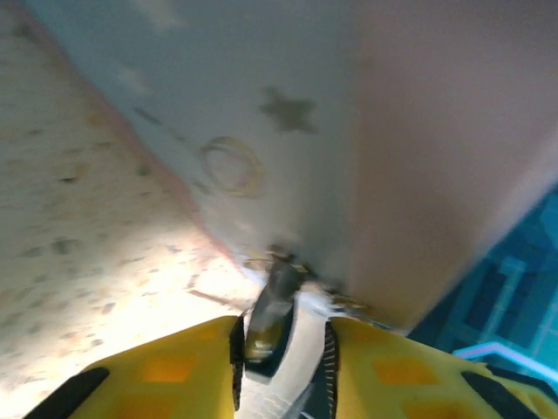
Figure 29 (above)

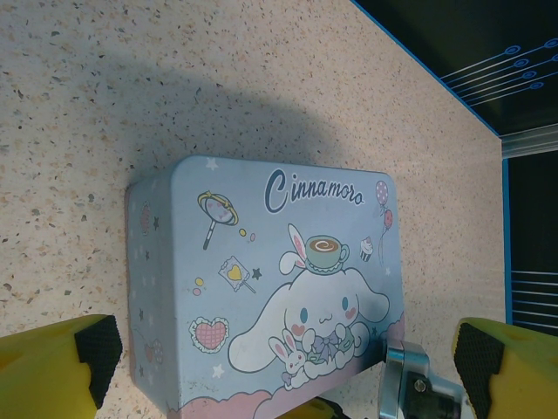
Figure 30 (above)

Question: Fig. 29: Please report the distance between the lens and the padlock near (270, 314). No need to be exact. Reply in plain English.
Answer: Depth: 4 in.

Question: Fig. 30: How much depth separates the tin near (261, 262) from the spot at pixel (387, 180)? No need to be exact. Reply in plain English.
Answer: Looks like 3 in.

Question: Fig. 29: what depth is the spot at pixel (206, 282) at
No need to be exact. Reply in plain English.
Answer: Maybe 6 in.

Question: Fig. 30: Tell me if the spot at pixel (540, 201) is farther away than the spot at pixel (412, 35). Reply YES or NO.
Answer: YES

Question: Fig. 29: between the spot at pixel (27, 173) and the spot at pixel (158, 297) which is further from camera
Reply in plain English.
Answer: The spot at pixel (158, 297) is further away.

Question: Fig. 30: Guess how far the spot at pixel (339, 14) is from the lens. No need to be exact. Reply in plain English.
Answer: Around 14 in.

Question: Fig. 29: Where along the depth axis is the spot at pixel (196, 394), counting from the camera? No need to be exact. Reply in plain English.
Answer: 2 in or so.

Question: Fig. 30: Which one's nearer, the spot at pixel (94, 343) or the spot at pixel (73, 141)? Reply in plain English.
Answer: The spot at pixel (94, 343), by the look of it.

